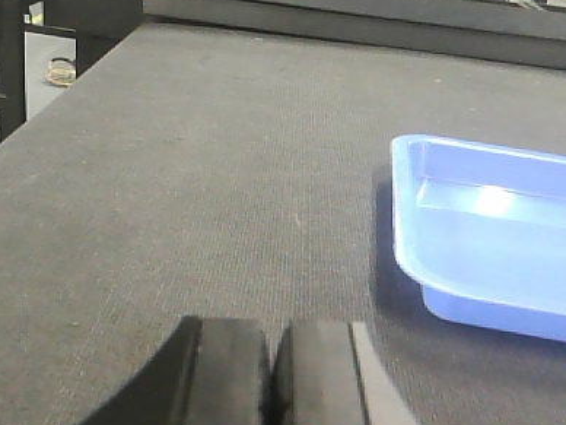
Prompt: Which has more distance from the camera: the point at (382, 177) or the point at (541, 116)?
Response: The point at (541, 116).

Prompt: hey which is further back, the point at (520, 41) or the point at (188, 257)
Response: The point at (520, 41).

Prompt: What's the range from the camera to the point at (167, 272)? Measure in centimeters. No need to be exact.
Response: 39 cm.

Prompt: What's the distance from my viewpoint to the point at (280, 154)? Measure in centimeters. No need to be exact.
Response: 59 cm.

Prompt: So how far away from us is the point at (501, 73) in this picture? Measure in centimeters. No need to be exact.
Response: 95 cm.

